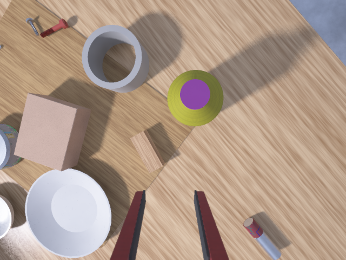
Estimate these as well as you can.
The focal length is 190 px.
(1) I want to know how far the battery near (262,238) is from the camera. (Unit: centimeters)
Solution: approx. 31.7 cm
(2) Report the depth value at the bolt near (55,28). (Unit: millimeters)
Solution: approx. 342 mm
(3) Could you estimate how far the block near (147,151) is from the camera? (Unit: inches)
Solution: approx. 12.8 in
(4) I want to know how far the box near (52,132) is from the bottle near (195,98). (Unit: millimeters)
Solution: approx. 254 mm
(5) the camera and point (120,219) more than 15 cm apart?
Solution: yep
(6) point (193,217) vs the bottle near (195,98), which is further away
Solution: point (193,217)
